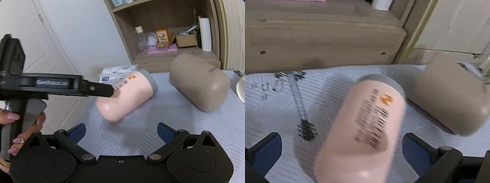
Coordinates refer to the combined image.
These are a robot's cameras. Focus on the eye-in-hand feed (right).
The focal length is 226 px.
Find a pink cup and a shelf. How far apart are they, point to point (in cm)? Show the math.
Pink cup: pixel (363, 134), depth ≈ 17.0 cm
Shelf: pixel (319, 21), depth ≈ 54.2 cm
Offset across the image ≈ 20.3 cm
Depth offset = 54.2 - 17.0 = 37.2 cm
Distance = √(offset across the image² + depth offset²) = √(20.3² + 37.2²) = 42.4 cm
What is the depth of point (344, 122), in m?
0.18
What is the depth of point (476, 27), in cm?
65.2
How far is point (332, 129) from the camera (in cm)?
18.6
